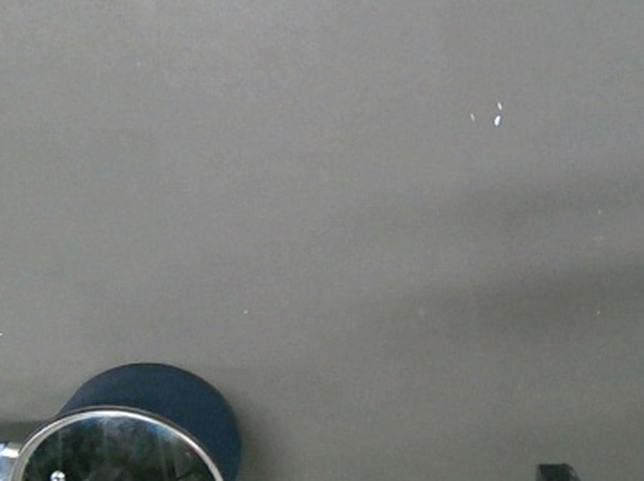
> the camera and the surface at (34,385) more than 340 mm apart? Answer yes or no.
Yes
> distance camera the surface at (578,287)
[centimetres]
About 55.1 cm
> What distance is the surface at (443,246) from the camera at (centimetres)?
About 55.0 cm
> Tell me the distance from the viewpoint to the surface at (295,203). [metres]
About 0.550 m
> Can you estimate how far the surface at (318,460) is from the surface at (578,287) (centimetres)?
About 27.4 cm
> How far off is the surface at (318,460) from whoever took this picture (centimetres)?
About 61.7 cm
